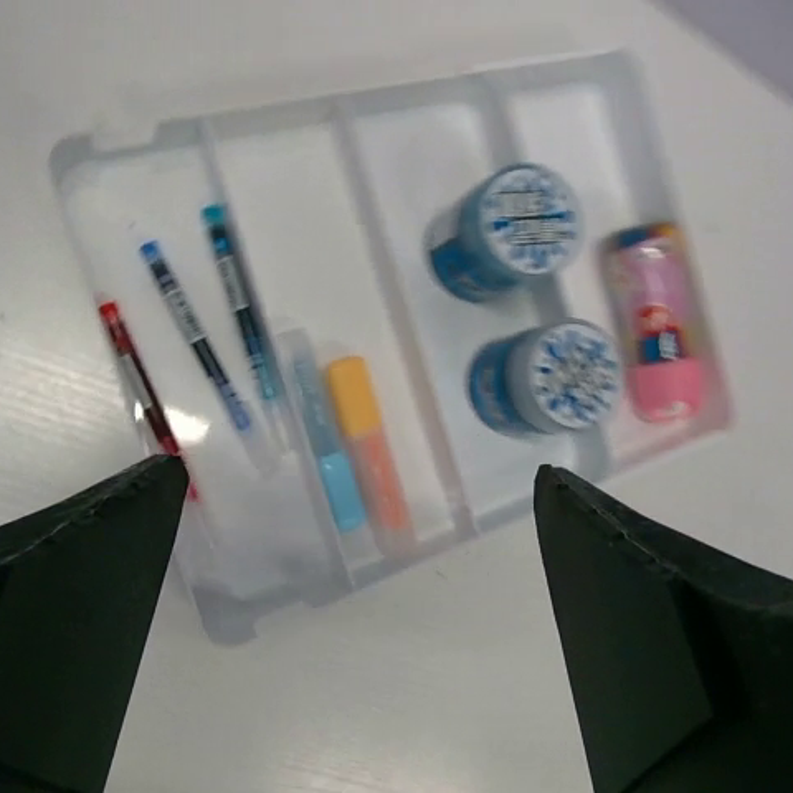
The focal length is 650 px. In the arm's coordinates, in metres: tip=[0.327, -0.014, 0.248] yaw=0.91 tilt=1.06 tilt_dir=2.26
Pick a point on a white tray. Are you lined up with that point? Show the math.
White tray: at (336, 185)
Going straight down, the gripper lands at: (217, 482)
Offset right in the picture ≈ 0.058 m
Offset up in the picture ≈ 0.176 m
Picture right, in the arm's axes = (cos(yaw), sin(yaw)) = (cos(0.91), sin(0.91)) = (0.614, 0.790)
Picture up, in the arm's axes = (-sin(yaw), cos(yaw)) = (-0.790, 0.614)
Move = offset right × picture right + offset up × picture up = 0.058 × (0.614, 0.790) + 0.176 × (-0.790, 0.614) = (-0.103, 0.154) m
Target = tip + move = (0.327, -0.014) + (-0.103, 0.154) = (0.224, 0.140) m
Distance to move = √((-0.103)² + 0.154²) = 0.185 m
Lined up (within 0.02 m)? 0.185 ≥ 0.02, so no
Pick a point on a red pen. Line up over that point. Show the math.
Red pen: at (129, 362)
Going straight down, the gripper lands at: (217, 482)
Offset right in the picture ≈ -0.049 m
Offset up in the picture ≈ 0.062 m
Picture right, in the arm's axes = (cos(yaw), sin(yaw)) = (cos(0.91), sin(0.91)) = (0.614, 0.790)
Picture up, in the arm's axes = (-sin(yaw), cos(yaw)) = (-0.790, 0.614)
Move = offset right × picture right + offset up × picture up = -0.049 × (0.614, 0.790) + 0.062 × (-0.790, 0.614) = (-0.079, -0.001) m
Target = tip + move = (0.327, -0.014) + (-0.079, -0.001) = (0.248, -0.015) m
Distance to move = √((-0.079)² + (-0.001)²) = 0.079 m
Lined up to begin with (within 0.02 m)? 0.079 ≥ 0.02, so no
